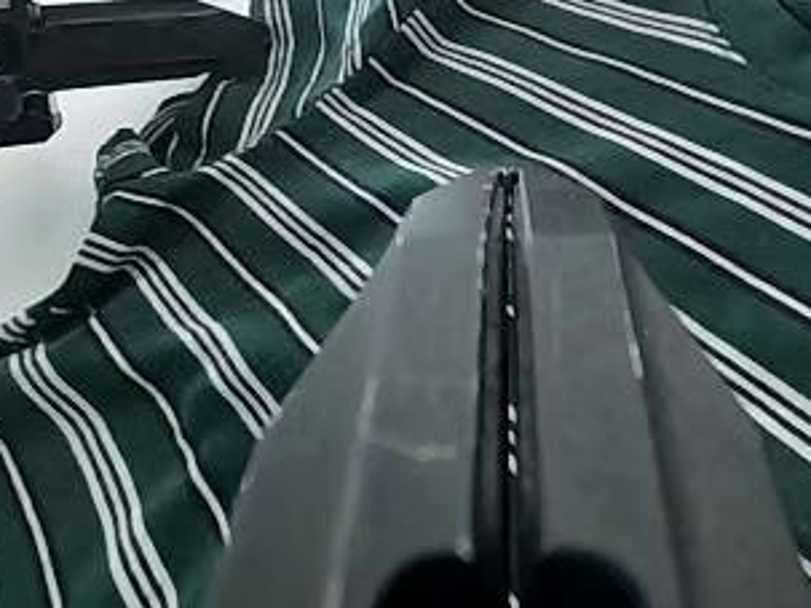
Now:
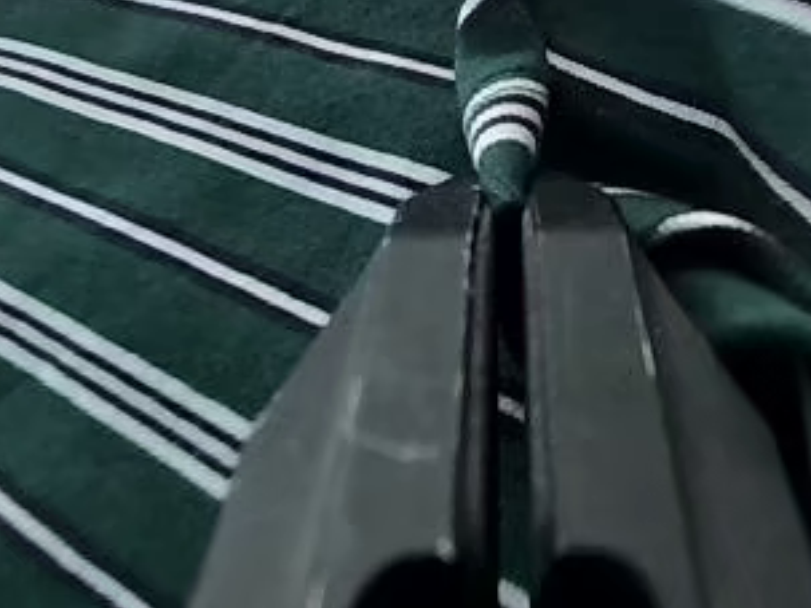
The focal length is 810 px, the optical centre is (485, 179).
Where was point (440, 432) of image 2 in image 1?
on the gripper
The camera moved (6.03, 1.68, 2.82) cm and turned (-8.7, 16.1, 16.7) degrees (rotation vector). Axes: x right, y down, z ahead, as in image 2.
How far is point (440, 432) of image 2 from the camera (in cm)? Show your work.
Match in image 1: it moves with the camera, so can't triangulate
Depth ≈ 5.8 cm
